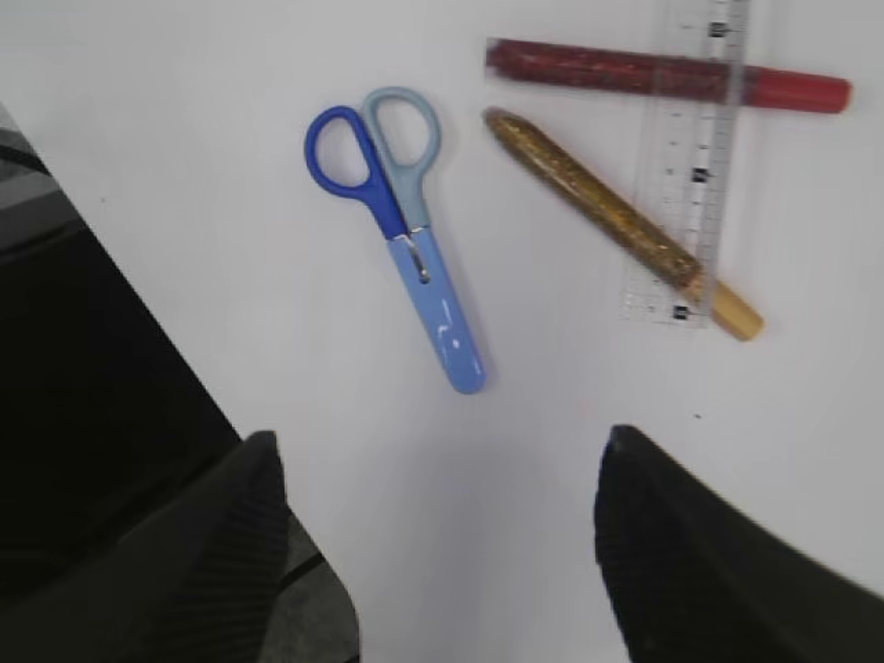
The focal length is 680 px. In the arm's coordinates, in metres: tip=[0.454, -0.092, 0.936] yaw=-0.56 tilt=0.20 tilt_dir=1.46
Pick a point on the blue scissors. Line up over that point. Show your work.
Blue scissors: pixel (399, 234)
Going straight down, the gripper lands at: (464, 276)
Error right in the image ≈ -0.025 m
Error up in the image ≈ 0.017 m
Image right, in the arm's axes = (cos(yaw), sin(yaw)) = (cos(-0.56), sin(-0.56)) = (0.847, -0.531)
Image up, in the arm's axes = (-sin(yaw), cos(yaw)) = (0.531, 0.847)
Move = error right · image right + error up · image up = -0.025 · (0.847, -0.531) + 0.017 · (0.531, 0.847) = (-0.012, 0.028) m
New position = tip + move = (0.454, -0.092) + (-0.012, 0.028) = (0.442, -0.064) m
Length of the move = √((-0.012)² + 0.028²) = 0.030 m
Lined up before moving (within 0.02 m)? 0.030 ≥ 0.02, so no
